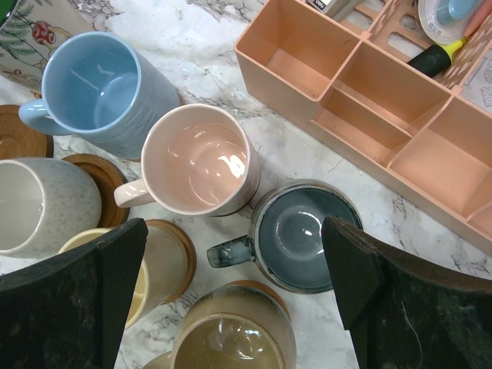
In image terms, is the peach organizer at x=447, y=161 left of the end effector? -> no
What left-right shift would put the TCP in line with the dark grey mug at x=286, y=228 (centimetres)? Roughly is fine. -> right by 5 centimetres
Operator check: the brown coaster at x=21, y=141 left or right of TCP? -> left
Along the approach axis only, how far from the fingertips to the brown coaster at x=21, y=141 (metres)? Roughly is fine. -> 0.19 metres
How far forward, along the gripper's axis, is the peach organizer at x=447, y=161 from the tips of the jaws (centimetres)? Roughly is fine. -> 11 centimetres
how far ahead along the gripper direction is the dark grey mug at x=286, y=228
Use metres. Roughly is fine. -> 0.07 metres
